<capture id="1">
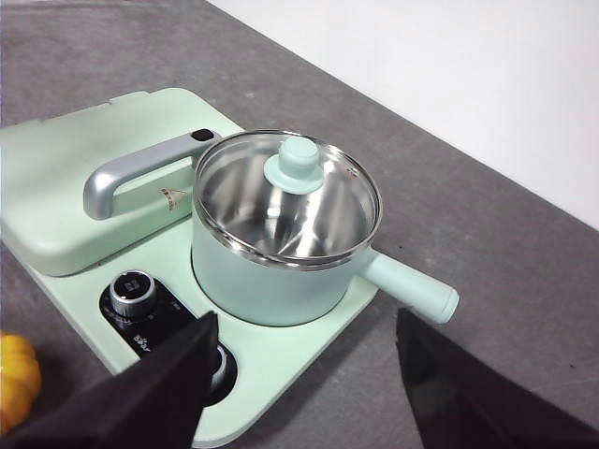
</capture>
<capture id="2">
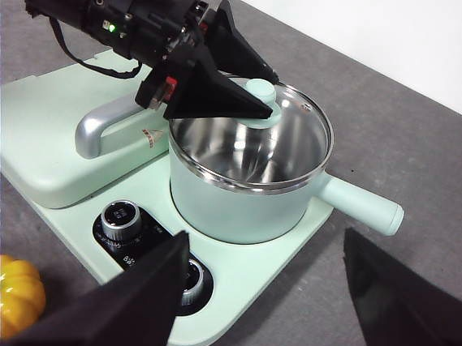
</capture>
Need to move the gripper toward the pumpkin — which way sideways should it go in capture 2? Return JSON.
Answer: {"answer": "left"}
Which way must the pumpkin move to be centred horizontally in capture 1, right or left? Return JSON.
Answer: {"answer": "right"}
